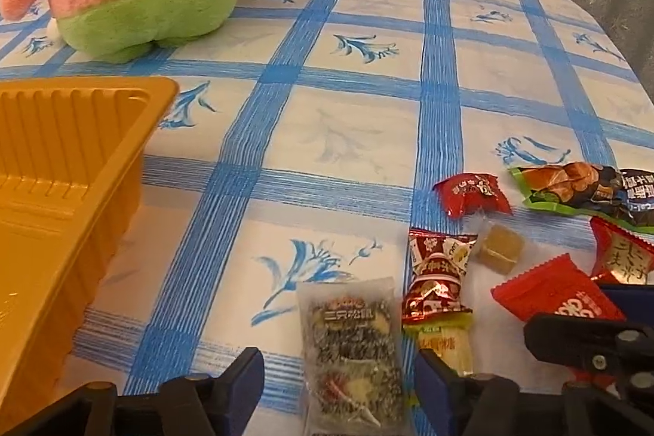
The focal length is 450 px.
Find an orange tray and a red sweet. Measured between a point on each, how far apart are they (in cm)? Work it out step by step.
Orange tray: pixel (7, 200), depth ≈ 23.4 cm
Red sweet: pixel (468, 192), depth ≈ 22.7 cm
Gap in the image plane ≈ 28.7 cm
Depth gap = 23.4 − 22.7 = 0.7 cm
Distance = √(gap in the image plane² + depth gap²) = √(28.7² + 0.7²) = 28.7 cm
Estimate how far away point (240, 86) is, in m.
0.297
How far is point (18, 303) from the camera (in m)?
0.193
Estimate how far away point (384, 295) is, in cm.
19.6
